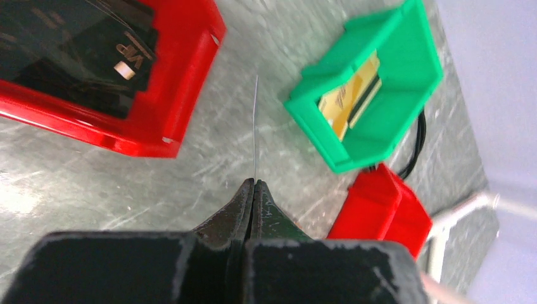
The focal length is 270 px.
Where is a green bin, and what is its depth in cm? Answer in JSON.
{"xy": [413, 57], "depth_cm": 33.5}
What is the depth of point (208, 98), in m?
0.27
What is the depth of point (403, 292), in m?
0.03
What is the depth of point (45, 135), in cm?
20.6
